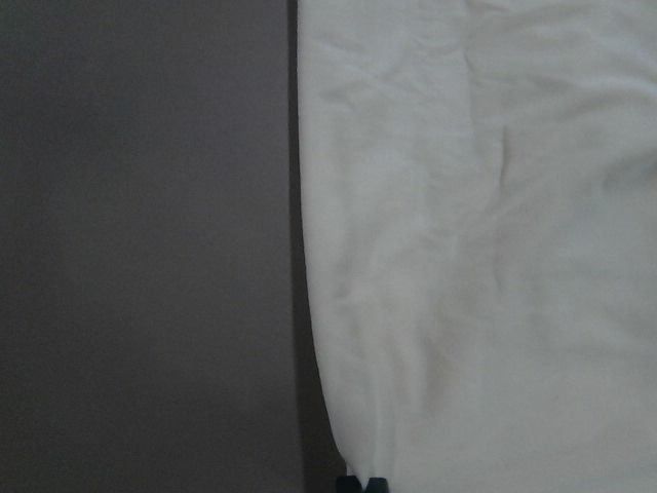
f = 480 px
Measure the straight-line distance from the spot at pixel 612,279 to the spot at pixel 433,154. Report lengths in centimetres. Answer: ~8.9 centimetres
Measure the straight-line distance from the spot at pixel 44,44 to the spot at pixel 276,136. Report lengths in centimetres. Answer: ~9.1 centimetres
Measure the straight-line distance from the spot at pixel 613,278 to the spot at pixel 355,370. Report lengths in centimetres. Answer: ~11.5 centimetres
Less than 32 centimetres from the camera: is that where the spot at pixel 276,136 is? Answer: Yes
